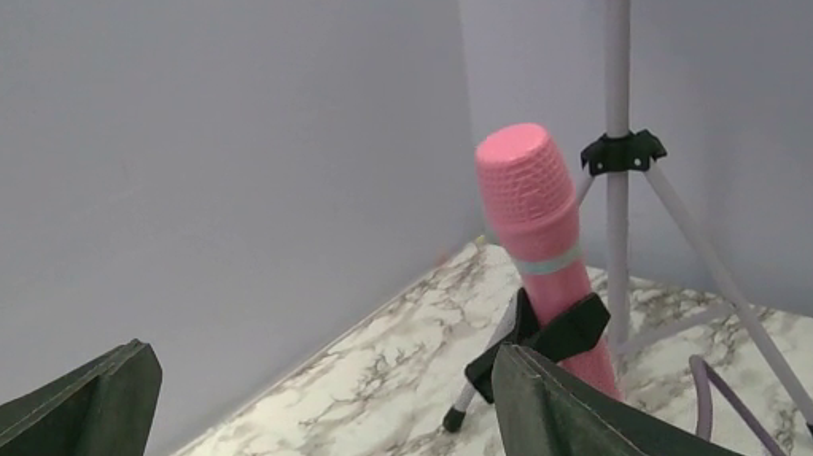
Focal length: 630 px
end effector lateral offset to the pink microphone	right: 96 mm
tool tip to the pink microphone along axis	154 mm
